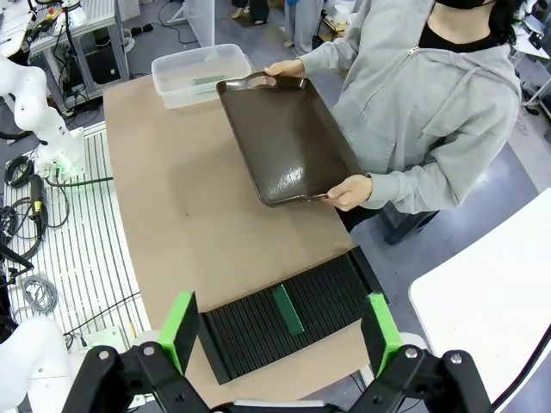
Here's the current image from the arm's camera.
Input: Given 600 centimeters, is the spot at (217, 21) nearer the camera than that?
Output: yep
